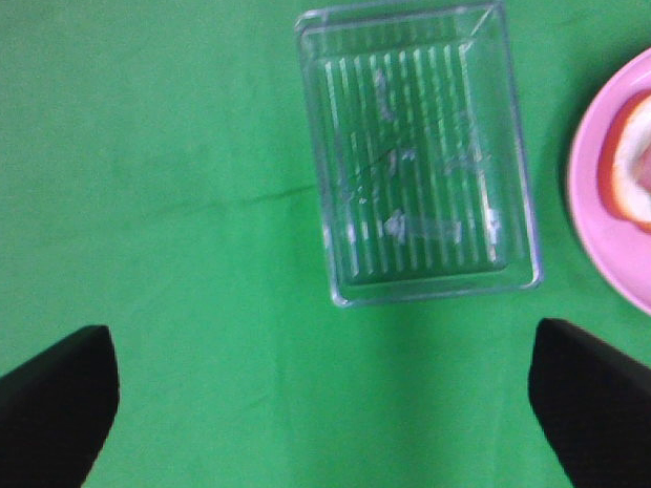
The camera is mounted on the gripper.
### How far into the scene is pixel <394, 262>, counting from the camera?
38.0 cm or so.

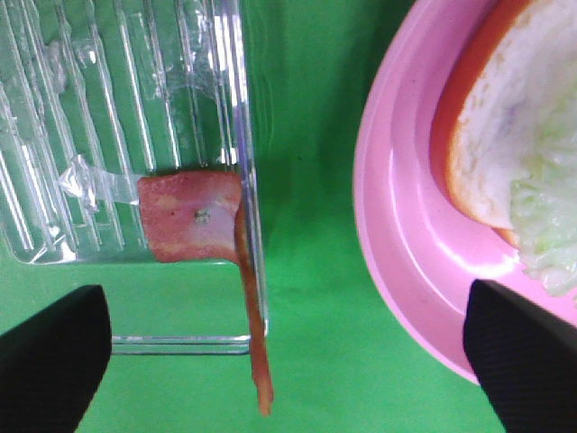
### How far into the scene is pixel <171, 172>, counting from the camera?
18.7 cm or so.

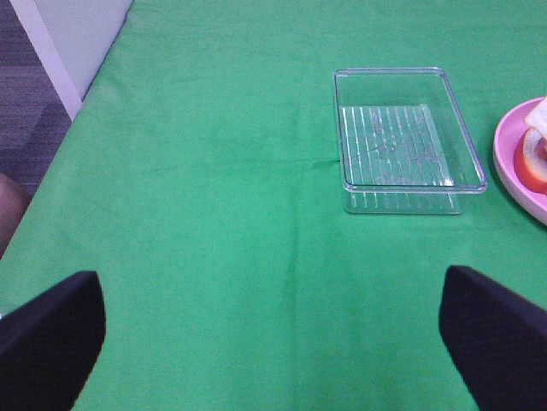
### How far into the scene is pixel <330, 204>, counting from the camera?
44.7 cm or so.

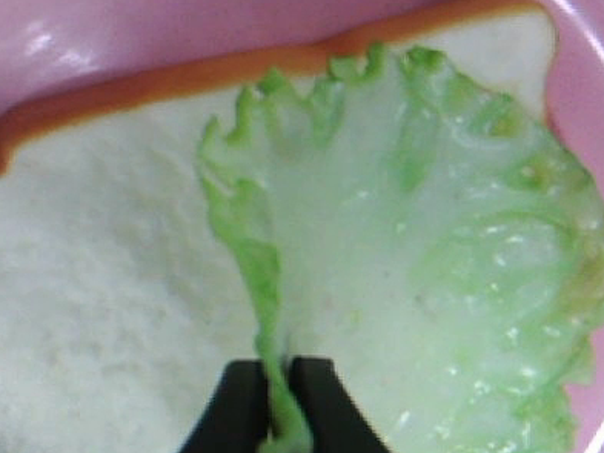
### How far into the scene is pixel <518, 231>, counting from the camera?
14.1 cm or so.

